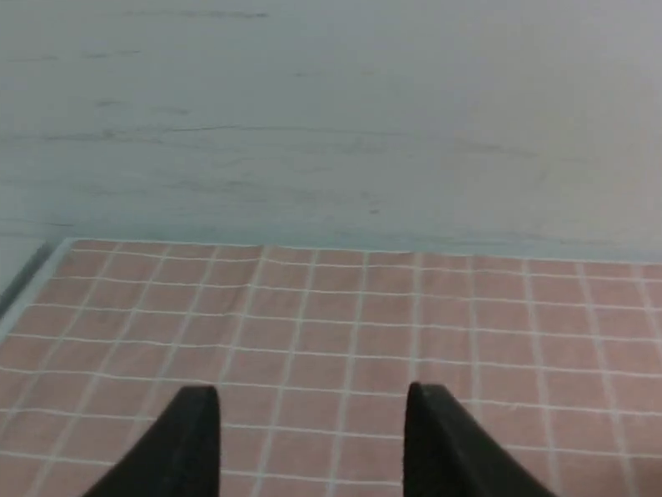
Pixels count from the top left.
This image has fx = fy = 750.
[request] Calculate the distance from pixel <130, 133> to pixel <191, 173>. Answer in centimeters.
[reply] Straight line: 6.5 cm.
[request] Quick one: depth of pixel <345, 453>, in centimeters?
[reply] I'd say 51.2 cm.
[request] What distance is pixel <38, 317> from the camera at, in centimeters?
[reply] The depth is 62.6 cm.
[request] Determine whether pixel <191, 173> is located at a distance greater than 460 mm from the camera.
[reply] Yes
